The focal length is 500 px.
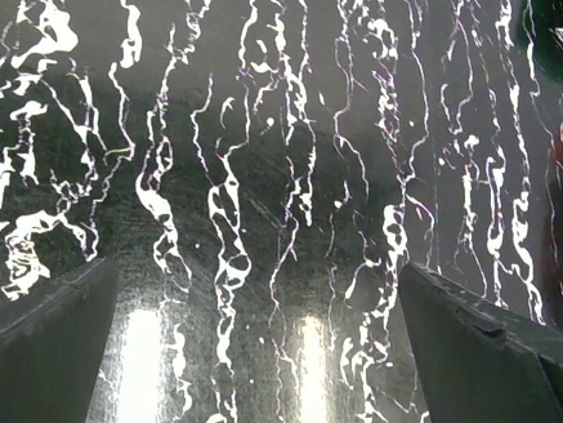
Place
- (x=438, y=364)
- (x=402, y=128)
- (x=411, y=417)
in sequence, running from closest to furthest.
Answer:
(x=438, y=364) < (x=411, y=417) < (x=402, y=128)

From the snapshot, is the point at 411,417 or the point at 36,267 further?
the point at 411,417

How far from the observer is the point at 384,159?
0.468 metres

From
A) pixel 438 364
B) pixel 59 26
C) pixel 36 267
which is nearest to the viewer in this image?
pixel 438 364

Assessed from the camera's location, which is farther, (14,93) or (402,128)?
(402,128)

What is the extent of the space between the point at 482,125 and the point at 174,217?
13.98 inches

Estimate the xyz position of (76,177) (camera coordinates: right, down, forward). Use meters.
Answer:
(-0.139, -0.023, 0.336)

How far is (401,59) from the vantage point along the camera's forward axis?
1.652 ft

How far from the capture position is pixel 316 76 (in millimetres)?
449

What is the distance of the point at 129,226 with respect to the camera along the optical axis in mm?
347

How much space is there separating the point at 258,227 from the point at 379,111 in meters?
0.174

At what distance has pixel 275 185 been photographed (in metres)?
0.408

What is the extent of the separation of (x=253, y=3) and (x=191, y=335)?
283 millimetres

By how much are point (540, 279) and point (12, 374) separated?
0.553m

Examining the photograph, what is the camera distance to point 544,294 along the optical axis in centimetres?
53.5

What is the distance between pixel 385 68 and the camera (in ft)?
1.612

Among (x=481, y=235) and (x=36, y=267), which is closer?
(x=36, y=267)

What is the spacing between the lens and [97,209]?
33.9 cm

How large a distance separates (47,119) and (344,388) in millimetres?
300

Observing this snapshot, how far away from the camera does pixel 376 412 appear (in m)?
0.413

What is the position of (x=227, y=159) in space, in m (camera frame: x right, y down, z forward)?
(-0.043, -0.041, 0.393)

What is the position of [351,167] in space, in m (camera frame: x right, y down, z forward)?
(0.061, -0.039, 0.447)

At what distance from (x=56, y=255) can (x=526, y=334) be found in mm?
299
